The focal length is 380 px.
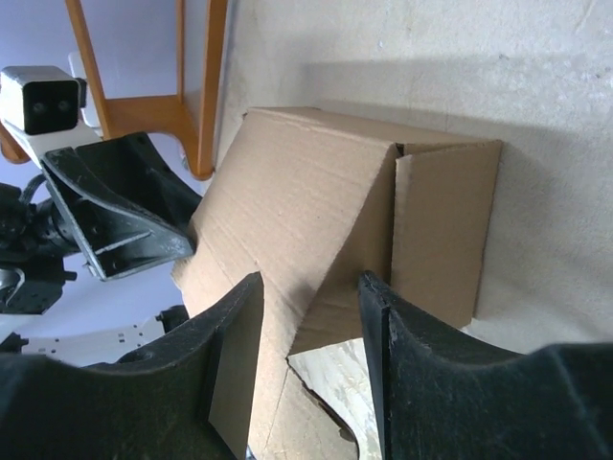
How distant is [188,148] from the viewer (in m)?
0.679

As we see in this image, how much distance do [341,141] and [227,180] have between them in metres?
0.116

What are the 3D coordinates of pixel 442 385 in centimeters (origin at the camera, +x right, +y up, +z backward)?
(2.0, -2.3, -5.7)

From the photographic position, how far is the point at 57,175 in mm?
255

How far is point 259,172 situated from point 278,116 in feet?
0.122

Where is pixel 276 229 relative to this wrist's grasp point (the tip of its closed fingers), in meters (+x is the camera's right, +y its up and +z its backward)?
(-0.016, 0.018, -0.028)

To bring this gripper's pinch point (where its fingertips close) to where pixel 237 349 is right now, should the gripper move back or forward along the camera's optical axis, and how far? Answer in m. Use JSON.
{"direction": "back", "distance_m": 0.049}

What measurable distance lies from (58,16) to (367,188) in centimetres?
74.6

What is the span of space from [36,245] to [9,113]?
0.117 m

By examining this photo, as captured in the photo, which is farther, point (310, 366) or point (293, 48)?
point (310, 366)

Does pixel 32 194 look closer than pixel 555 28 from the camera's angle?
No

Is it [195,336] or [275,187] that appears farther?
[275,187]

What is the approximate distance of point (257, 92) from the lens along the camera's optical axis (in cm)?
39.8

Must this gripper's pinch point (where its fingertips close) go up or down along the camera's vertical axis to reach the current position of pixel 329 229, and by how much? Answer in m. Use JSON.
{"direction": "up", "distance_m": 0.018}

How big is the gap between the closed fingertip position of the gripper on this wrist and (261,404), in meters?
0.057

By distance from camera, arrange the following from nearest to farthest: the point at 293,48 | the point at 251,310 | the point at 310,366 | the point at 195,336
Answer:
the point at 195,336 → the point at 251,310 → the point at 293,48 → the point at 310,366

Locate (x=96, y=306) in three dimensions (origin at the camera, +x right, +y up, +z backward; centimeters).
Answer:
(-51.2, -16.8, -88.1)

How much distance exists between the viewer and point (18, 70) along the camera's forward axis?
0.868ft

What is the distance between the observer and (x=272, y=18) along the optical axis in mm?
325

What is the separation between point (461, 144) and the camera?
14.2 cm

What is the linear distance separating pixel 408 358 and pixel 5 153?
0.718m

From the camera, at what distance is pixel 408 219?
138 mm

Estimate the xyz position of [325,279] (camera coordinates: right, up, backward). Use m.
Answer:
(0.004, -0.016, -0.138)

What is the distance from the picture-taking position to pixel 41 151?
10.90 inches

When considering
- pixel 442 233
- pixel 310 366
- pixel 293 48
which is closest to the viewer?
pixel 442 233

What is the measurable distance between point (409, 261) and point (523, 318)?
0.061 m

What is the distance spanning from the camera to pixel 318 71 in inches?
10.78
